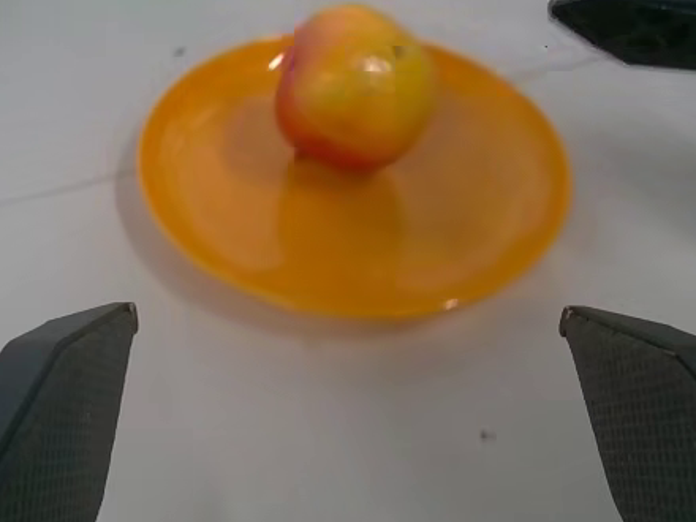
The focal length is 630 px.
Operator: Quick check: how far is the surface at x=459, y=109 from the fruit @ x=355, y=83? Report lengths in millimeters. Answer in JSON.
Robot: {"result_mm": 94}
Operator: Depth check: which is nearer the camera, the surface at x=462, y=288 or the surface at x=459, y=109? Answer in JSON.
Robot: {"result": "surface at x=462, y=288"}
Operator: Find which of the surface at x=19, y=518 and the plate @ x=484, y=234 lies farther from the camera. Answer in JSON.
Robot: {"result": "plate @ x=484, y=234"}
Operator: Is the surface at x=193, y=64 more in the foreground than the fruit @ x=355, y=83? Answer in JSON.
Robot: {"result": false}
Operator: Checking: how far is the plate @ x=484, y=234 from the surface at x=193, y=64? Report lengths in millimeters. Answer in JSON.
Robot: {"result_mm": 202}
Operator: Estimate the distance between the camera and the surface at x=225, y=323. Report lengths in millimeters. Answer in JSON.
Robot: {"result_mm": 243}
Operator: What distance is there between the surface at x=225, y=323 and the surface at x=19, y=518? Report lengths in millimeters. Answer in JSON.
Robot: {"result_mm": 184}
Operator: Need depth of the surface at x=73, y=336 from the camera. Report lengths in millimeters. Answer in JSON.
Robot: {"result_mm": 77}
